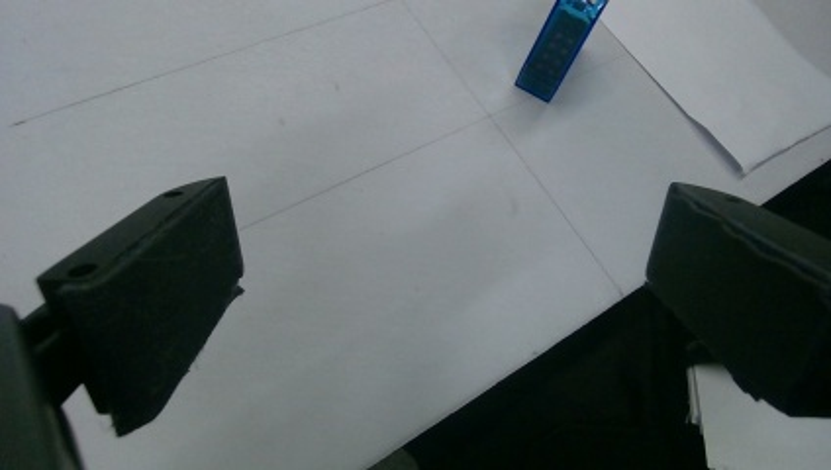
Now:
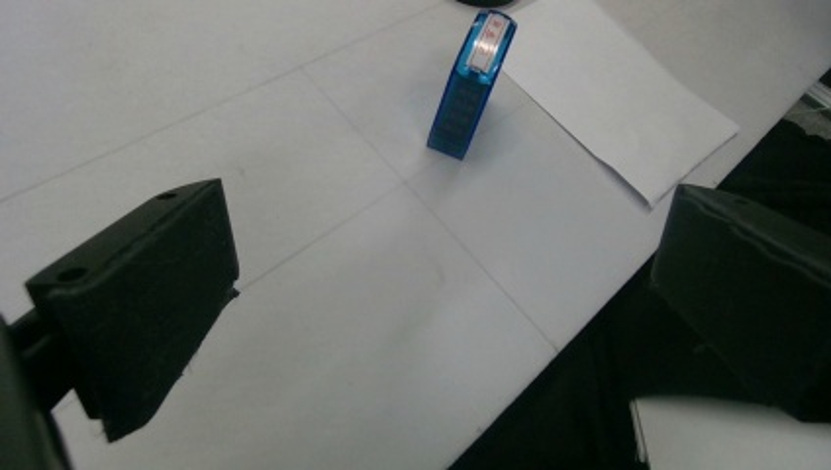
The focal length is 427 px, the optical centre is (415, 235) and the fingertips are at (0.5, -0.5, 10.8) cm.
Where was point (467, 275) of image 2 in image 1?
[540, 209]
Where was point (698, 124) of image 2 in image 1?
[812, 97]
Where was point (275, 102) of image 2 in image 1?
[373, 27]
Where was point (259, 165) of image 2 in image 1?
[353, 82]
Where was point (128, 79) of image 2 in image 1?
out of view
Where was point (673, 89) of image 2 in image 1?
[788, 58]
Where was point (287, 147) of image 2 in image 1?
[380, 69]
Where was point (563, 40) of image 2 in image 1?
out of view
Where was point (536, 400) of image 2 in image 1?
[590, 347]
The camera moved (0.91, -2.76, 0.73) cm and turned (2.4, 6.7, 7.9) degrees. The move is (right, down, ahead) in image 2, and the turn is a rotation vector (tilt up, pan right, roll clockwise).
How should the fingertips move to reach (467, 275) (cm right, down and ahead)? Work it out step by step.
In image 1: (540, 209)
Lens distortion: small
Without the rotation = (540, 209) rotated by (-2.4, -6.7, -7.9) degrees = (484, 214)
Shift in y = 214 - 275 = -61 px
Pixels from centre = 214 - 235 = -21 px
Depth = (focal length * move down - pixels from centre * move ahead) / shift = (427 * (-2.76) - (-21) * 0.73) / (-61) = (-1178.52 - (-15.33)) / (-61) = -1163.19 / (-61) = 19.1 cm
Right of the camera = (x - centre x) * depth / focal length = (467 - 415) * 19.1 / 427 = 2.3 cm
Down from the camera = (y - centre y) * depth / focal length = (275 - 235) * 19.1 / 427 = 1.8 cm
Offset = (right, down, depth) - fingertips = (2.3, 1.8, 19.1) - (0.5, -0.5, 10.8) = (1.8, 2.3, 8.3) cm
Between the fingers? no
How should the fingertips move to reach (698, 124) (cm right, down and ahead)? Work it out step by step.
In image 1: (812, 97)
Lens distortion: small
Without the rotation = (812, 97) rotated by (-2.4, -6.7, -7.9) degrees = (705, 83)
Shift in y = 83 - 124 = -41 px
Pixels from centre = 83 - 235 = -152 px
Depth = (focal length * move down - pixels from centre * move ahead) / shift = (427 * (-2.76) - (-152) * 0.73) / (-41) = (-1178.52 - (-110.96)) / (-41) = -1067.56 / (-41) = 26.0 cm
Right of the camera: about 17.4 cm
Down from the camera: about -6.9 cm
Offset = (right, down, depth) - fingertips = (17.4, -6.9, 26.0) - (0.5, -0.5, 10.8) = (16.9, -6.4, 15.2) cm
Between the fingers? no
